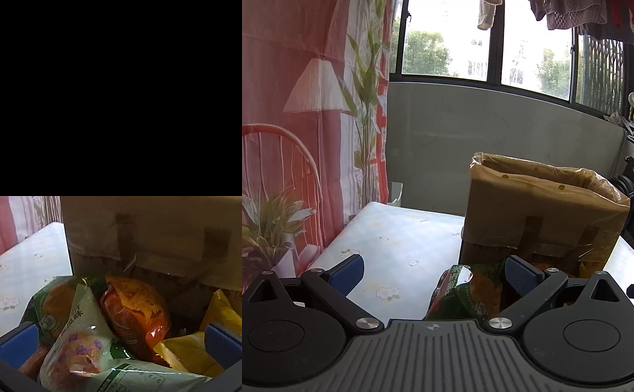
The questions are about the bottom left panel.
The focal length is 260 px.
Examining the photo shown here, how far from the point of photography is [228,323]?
0.247 metres

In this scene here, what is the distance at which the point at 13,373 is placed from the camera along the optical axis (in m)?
0.071

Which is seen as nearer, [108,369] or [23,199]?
[108,369]

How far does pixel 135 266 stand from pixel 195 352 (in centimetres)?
14.8

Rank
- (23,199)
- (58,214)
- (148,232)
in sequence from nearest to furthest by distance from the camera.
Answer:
(148,232) < (23,199) < (58,214)

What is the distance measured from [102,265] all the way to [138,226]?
0.092m

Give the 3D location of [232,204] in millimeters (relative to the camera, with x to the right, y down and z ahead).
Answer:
(108, -83, 223)

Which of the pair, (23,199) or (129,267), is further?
(23,199)

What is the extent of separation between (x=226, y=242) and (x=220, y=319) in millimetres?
80

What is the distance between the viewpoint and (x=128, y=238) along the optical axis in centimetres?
31.4

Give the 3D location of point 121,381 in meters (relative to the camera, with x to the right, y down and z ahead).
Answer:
(0.001, 0.064, 0.182)

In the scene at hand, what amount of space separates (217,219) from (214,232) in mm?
16

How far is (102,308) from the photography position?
0.850ft

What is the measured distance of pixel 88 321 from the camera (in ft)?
0.757

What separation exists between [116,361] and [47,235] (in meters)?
0.573

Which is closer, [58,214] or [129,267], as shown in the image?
[129,267]

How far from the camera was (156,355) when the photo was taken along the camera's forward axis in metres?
0.221

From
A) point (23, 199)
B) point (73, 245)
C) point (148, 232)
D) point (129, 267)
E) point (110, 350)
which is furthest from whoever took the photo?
point (23, 199)

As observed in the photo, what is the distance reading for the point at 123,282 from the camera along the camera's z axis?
0.282 meters

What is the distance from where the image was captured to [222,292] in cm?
29.1

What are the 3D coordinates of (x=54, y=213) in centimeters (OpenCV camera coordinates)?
(-22.9, -27.2, 83.7)

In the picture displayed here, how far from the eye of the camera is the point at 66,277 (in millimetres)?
366

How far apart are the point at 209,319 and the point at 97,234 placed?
0.177 m
